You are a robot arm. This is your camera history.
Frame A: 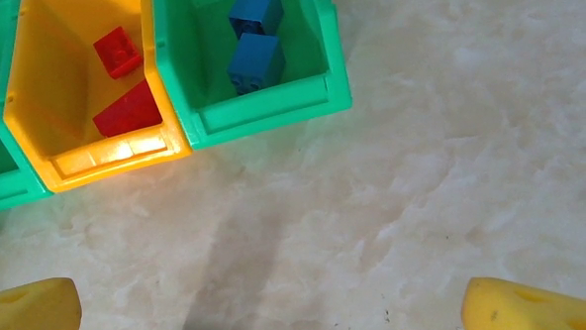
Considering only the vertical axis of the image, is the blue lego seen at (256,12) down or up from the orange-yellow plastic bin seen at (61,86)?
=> Up.
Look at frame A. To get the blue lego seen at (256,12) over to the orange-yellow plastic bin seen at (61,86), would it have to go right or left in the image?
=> Left.
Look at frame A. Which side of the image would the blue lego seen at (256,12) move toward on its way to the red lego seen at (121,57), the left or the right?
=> Left.
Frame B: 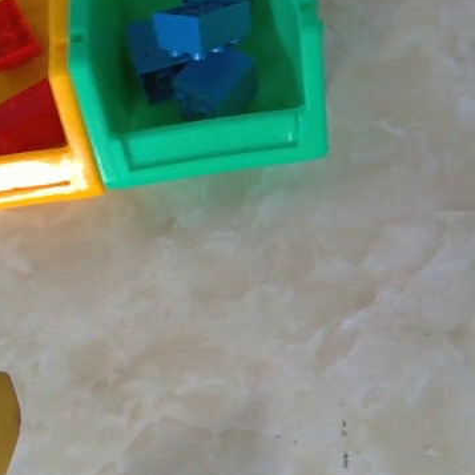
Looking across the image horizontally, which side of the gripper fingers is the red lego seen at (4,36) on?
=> Left.
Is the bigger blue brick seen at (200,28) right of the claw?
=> No.
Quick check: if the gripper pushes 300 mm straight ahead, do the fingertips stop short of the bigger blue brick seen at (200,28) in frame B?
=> No.
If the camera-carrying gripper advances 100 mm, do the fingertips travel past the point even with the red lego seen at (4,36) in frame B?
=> No.
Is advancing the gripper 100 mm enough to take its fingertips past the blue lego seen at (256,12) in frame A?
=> No.
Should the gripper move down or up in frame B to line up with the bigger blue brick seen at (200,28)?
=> Up.
